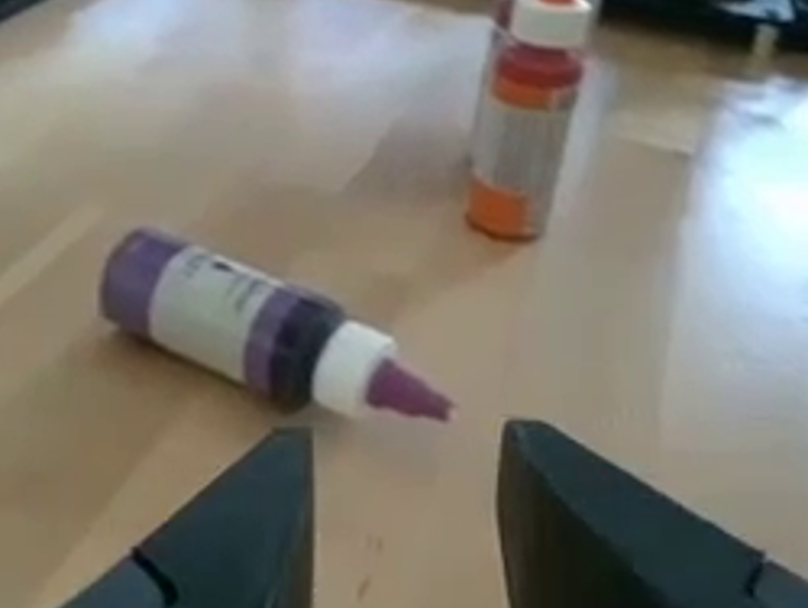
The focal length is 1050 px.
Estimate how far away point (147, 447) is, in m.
0.313
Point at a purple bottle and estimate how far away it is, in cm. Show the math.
Location: (266, 334)
Edges: (112, 258), (440, 419)
Apparent span = √((440 - 112)² + (419 - 258)²) = 365 px
Actual span ≈ 11.8 cm
Depth = focal length × actual span / apparent span = 1050 × 11.8 / 365 = 33.9 cm
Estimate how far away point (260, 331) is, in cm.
31.9
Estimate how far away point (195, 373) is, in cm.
34.3
